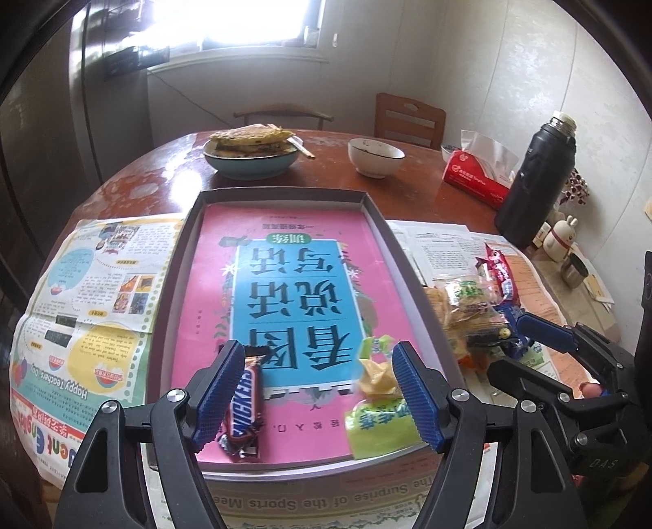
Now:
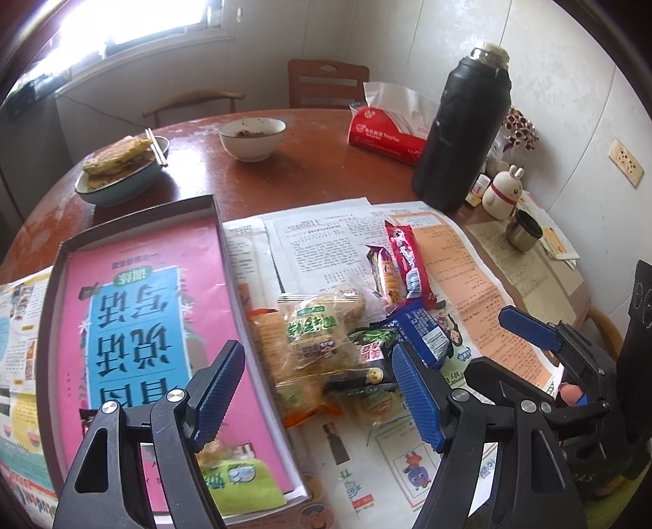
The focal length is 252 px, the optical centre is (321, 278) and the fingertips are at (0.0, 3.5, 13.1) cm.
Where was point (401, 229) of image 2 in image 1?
[497, 251]
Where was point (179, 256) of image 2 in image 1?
[336, 233]
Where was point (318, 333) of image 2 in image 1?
[474, 297]
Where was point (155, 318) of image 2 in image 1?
[321, 275]
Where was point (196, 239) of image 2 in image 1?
[351, 223]
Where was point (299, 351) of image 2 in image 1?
[463, 308]
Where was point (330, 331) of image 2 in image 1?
[482, 297]
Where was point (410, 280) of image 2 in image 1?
[505, 287]
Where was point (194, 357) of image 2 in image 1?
[365, 312]
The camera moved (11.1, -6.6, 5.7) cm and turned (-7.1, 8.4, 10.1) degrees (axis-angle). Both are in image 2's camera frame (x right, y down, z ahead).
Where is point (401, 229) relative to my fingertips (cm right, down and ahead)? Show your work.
Same point in image 1: (497, 251)
Lens distortion: too large to triangulate
Depth by eye ≈ 28.3 cm
Right of the camera ≈ 9.5 cm
Down from the camera ≈ -5.8 cm
From the fingertips = (right, down, depth) − fingertips = (9.5, -5.8, 28.3) − (0.0, 3.5, 13.1) = (9.5, -9.3, 15.2) cm
Would closing now pinch that exact spot? no
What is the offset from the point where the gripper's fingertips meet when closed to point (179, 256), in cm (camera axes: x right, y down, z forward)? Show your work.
Same point in image 1: (336, 233)
Lens distortion: too large to triangulate
Depth by eye ≈ 23.4 cm
Right of the camera ≈ -14.9 cm
Down from the camera ≈ -2.3 cm
From the fingertips = (right, down, depth) − fingertips = (-14.9, -2.3, 23.4) − (0.0, 3.5, 13.1) = (-14.9, -5.8, 10.3) cm
Would closing now pinch that exact spot? no
